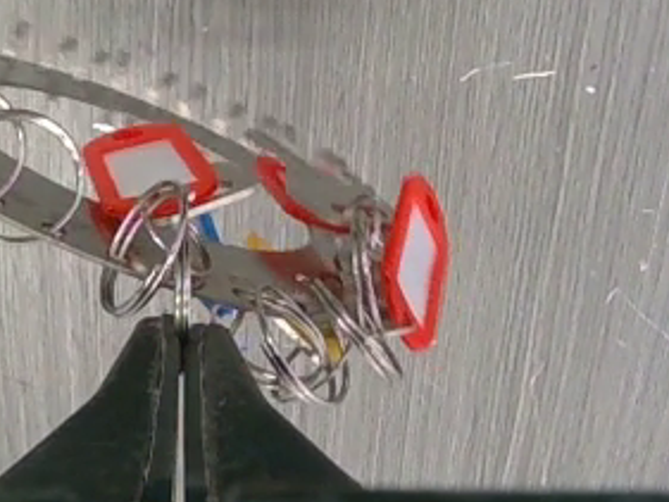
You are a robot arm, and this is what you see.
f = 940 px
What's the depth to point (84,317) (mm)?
384 mm.
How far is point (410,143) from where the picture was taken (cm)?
38.4 cm.
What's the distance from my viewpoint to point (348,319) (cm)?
16.5 cm.
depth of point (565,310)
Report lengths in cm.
43.2 cm.
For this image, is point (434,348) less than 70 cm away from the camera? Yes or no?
Yes.
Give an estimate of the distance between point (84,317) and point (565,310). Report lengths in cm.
21.1 cm.
